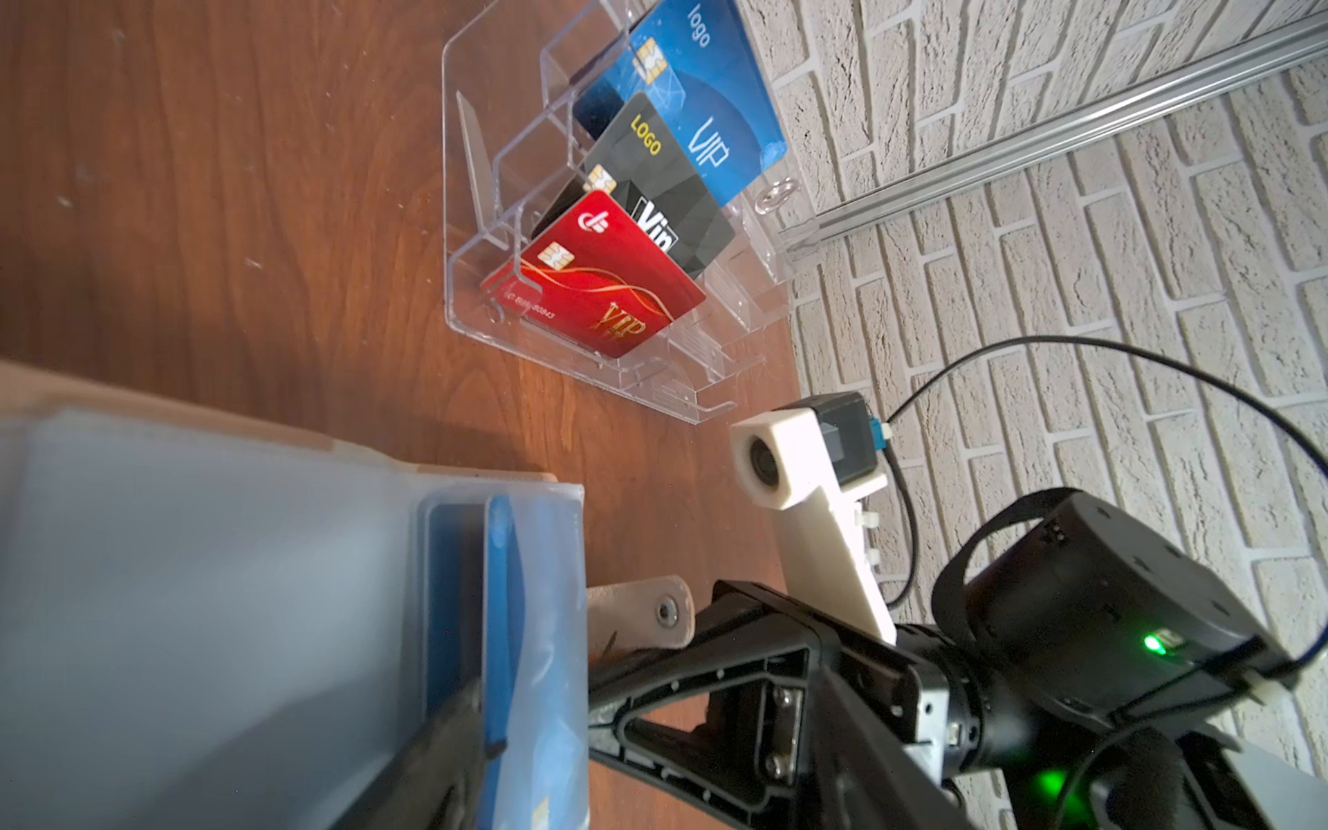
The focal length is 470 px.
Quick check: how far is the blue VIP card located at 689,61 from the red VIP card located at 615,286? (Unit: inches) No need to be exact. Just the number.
3
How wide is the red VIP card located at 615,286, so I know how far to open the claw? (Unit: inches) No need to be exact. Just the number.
2
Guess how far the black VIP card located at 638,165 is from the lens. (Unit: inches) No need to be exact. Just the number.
6
